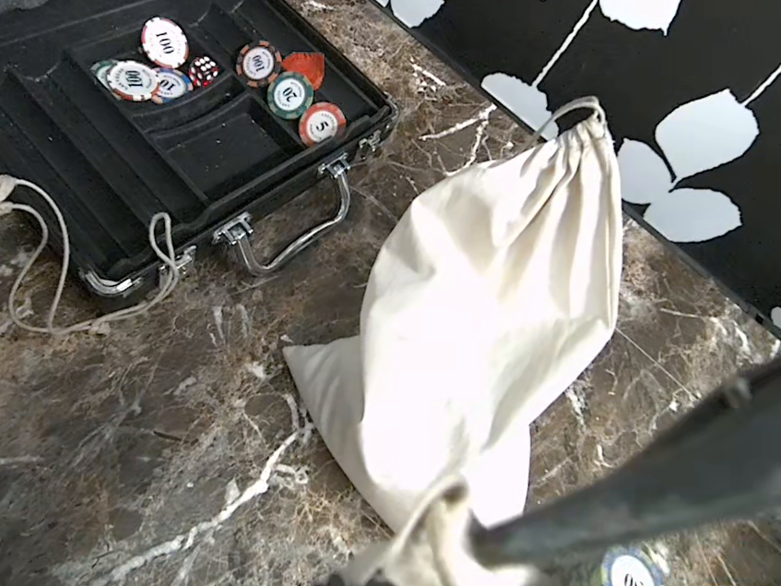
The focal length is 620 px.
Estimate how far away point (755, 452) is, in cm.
8.6
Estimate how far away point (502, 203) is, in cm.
38.3
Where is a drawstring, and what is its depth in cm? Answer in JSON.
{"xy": [163, 219], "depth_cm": 39.0}
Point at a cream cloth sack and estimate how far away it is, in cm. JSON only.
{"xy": [495, 277], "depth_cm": 39.5}
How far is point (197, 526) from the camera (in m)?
0.35
